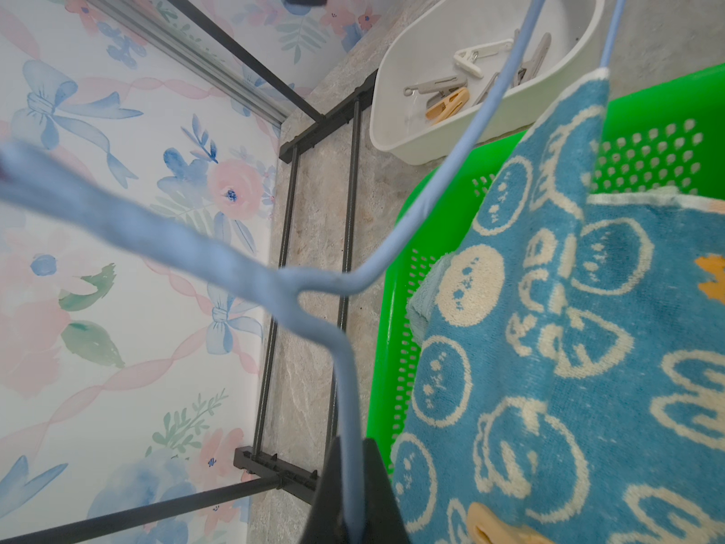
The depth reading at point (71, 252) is 460 mm.
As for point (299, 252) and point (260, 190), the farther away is point (260, 190).
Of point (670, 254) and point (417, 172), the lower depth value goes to point (670, 254).
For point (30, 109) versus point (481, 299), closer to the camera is point (481, 299).
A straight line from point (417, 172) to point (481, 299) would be 278 mm long.
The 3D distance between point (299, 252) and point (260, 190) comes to 242 mm.
